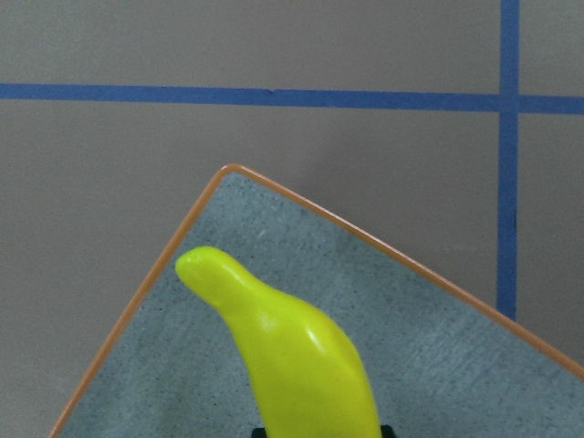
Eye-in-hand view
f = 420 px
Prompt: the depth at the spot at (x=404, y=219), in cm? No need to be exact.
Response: Its depth is about 24 centimetres.

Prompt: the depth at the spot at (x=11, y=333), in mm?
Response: The camera is 256 millimetres from the spot at (x=11, y=333).

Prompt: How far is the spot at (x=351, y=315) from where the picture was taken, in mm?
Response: Its depth is about 192 millimetres.

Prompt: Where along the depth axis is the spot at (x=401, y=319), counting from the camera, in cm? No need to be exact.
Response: Depth: 19 centimetres.

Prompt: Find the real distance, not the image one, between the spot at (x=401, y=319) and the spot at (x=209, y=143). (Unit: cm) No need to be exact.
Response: I get 15 centimetres.

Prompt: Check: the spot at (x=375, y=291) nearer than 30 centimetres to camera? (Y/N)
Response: Y

